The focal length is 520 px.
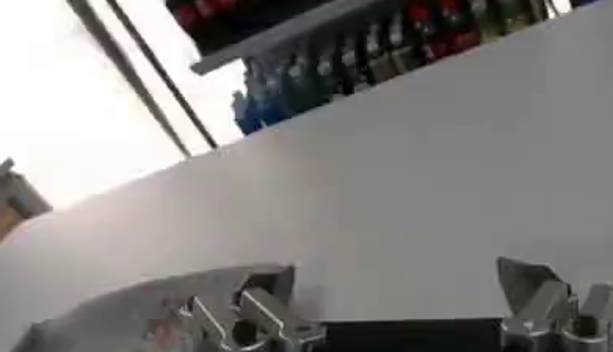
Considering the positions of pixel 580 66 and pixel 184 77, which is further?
pixel 184 77

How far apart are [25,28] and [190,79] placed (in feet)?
2.277

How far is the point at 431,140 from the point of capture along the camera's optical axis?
0.437 metres

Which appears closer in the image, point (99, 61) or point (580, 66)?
point (580, 66)

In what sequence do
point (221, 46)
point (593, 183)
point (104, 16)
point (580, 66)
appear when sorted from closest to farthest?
point (593, 183) < point (580, 66) < point (221, 46) < point (104, 16)

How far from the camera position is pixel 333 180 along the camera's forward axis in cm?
46.7

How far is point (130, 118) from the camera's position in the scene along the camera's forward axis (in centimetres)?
248.1

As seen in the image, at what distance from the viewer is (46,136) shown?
2.650 meters

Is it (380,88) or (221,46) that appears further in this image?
(221,46)

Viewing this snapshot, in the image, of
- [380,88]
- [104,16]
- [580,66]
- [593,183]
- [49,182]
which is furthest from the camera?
[49,182]

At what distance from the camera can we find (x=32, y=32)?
231.5 cm

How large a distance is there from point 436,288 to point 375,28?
1.199 metres

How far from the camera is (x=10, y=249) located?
75.7cm

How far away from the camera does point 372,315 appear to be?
31.7cm

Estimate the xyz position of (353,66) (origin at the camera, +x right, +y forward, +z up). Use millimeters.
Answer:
(128, 1366, 290)

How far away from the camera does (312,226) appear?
1.408 ft

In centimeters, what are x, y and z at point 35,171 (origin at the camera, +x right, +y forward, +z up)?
(-133.4, 281.1, 2.6)

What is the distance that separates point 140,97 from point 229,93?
372 millimetres

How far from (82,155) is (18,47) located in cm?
55.8

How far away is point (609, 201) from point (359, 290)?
0.541 feet

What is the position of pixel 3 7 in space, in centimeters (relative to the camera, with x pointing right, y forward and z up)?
(-120.4, 227.3, 68.5)

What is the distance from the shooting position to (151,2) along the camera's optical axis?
2.110m

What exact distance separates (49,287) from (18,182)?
0.864 meters
